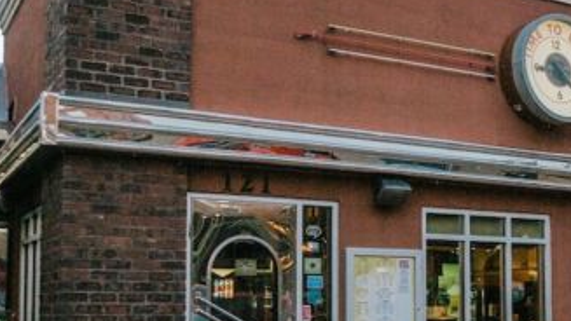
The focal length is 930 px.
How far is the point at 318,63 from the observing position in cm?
923

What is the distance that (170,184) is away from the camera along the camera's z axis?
27.4 ft

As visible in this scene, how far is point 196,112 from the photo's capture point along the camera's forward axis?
8309mm

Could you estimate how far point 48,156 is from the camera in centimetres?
844

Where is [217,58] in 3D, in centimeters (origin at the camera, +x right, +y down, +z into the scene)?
(-60, -92, 882)

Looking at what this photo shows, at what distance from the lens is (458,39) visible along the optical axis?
32.8 ft

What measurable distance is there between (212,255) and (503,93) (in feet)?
12.5

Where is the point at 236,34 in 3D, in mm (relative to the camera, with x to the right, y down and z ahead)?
(-429, -1160, 8929)

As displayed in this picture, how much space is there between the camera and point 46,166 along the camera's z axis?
28.7ft

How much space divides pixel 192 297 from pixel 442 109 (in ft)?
11.0

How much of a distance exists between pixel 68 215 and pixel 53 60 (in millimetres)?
1603

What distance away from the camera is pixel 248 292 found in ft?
28.4

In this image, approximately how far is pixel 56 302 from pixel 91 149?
4.28ft

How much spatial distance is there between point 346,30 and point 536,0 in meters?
2.62

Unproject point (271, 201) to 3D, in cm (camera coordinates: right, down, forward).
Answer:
(-12, 38, 879)

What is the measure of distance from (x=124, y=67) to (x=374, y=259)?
9.60ft

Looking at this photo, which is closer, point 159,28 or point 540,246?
point 159,28

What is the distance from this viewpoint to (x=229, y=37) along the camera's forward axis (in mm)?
8896

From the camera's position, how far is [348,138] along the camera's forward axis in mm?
8943

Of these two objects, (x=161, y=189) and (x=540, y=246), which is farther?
(x=540, y=246)

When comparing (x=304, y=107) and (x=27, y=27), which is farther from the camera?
(x=27, y=27)
